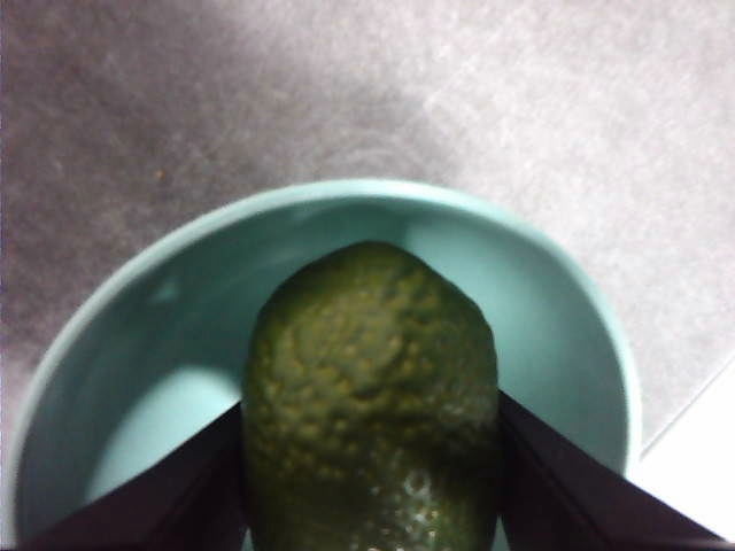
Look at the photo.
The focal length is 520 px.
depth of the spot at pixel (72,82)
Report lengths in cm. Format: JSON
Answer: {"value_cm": 12.7}
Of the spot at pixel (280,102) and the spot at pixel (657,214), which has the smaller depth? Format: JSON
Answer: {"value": "spot at pixel (280,102)"}
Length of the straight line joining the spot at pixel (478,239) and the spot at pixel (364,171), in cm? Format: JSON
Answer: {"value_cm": 3.8}
